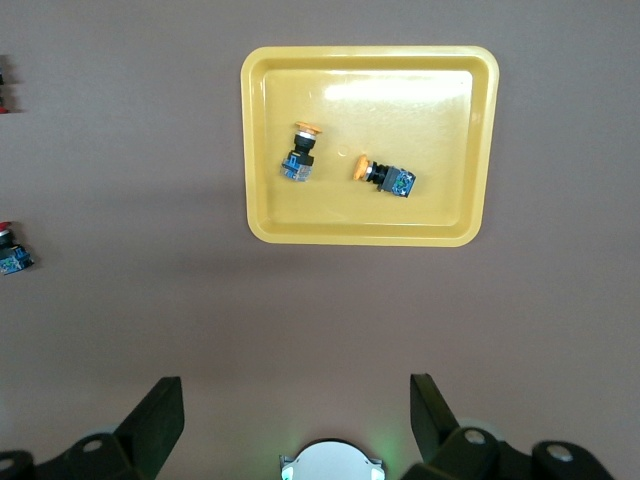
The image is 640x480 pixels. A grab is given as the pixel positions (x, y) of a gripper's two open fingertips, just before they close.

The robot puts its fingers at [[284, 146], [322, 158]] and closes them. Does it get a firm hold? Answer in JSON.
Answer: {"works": true}

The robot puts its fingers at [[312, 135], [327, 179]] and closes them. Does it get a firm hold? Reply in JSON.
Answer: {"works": false, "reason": "finger_hits_object"}

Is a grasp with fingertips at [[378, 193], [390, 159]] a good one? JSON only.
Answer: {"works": true}

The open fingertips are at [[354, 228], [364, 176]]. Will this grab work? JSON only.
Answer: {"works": false, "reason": "finger_hits_object"}

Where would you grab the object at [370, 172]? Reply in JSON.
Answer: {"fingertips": [[375, 194], [391, 156]]}

